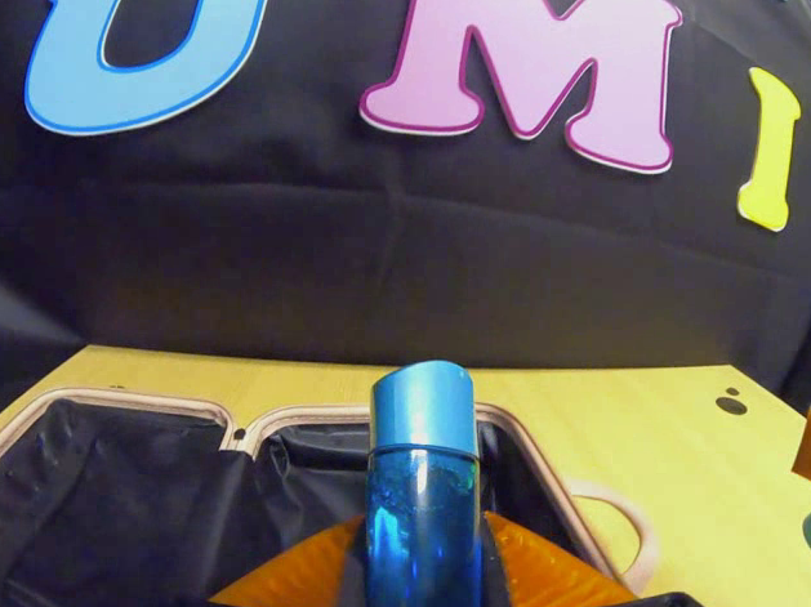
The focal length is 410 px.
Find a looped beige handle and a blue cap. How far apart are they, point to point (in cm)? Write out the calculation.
Looped beige handle: at (618, 504), depth ≈ 33.2 cm
Blue cap: at (423, 395), depth ≈ 13.1 cm
Difference across the image ≈ 25.0 cm
Depth difference = 33.2 − 13.1 = 20.1 cm
Distance = √(difference across the image² + depth difference²) = √(25.0² + 20.1²) = 32.1 cm
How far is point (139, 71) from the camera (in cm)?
25.4
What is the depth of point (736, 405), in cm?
51.1
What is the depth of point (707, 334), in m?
0.575
